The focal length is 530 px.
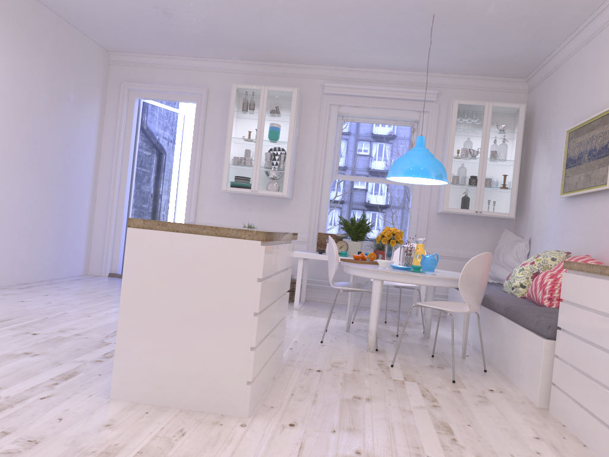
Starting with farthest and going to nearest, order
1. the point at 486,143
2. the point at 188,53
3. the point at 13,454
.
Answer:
the point at 188,53 → the point at 486,143 → the point at 13,454

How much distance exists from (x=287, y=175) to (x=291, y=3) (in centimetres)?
203

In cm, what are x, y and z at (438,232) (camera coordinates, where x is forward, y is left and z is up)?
(647, -164, -5)

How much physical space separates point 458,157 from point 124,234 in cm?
438

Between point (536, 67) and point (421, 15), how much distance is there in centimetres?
186

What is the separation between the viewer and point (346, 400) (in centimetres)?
276

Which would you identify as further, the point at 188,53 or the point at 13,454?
the point at 188,53

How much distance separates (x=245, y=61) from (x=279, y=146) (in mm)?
1283

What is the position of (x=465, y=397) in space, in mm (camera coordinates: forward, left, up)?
(3046, -929, -974)

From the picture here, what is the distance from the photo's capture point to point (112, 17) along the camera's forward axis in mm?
5668

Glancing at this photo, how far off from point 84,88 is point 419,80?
4102mm

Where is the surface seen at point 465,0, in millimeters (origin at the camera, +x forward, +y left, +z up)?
(4463, -1361, 1925)

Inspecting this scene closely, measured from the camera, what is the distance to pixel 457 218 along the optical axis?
6.45 metres

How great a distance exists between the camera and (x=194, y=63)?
22.4 ft

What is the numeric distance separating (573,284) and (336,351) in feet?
5.66

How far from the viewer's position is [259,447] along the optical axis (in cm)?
207

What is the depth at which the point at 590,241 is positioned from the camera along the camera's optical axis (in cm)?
424

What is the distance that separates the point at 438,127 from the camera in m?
6.49

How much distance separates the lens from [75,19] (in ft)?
19.2

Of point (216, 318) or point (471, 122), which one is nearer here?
point (216, 318)

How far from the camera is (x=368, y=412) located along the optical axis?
2.61 metres

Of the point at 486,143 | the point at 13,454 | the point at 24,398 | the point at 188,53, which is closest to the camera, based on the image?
the point at 13,454
